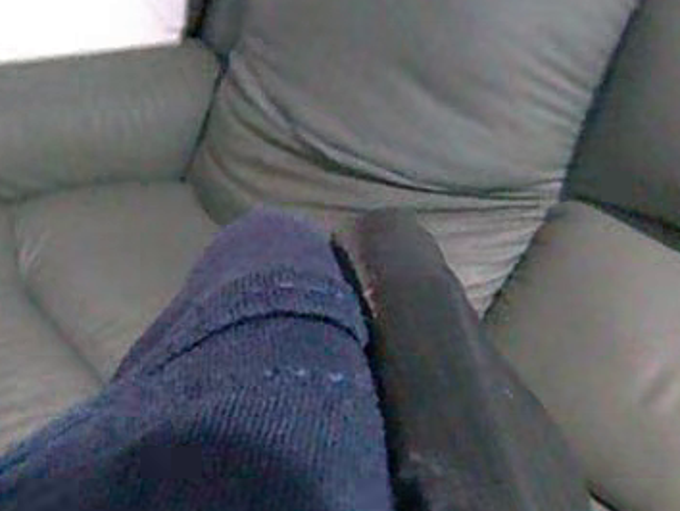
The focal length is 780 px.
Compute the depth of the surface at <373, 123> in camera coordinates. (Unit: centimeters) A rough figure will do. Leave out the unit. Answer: 81
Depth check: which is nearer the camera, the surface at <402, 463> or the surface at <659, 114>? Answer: surface at <402, 463>
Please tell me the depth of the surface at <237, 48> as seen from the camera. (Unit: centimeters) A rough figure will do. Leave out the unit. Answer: 95
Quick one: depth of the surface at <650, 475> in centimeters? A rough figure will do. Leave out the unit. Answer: 63
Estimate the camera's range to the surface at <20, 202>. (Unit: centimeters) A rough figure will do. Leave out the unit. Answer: 89
